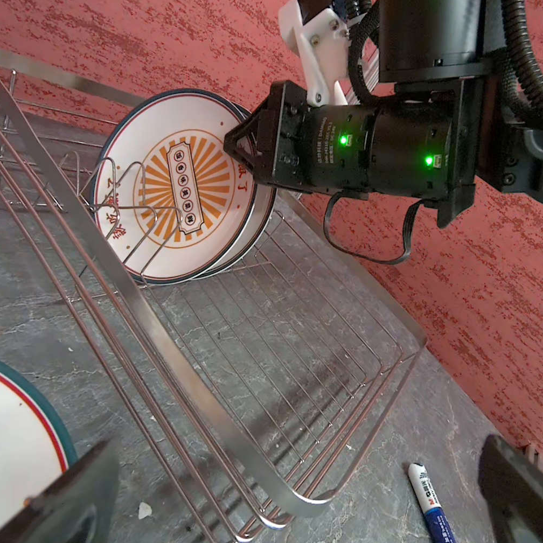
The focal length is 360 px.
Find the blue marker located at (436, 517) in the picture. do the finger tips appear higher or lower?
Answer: higher
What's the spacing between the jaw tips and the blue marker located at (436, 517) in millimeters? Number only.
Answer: 361
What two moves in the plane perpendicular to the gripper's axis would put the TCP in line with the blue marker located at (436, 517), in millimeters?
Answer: right by 140, down by 298
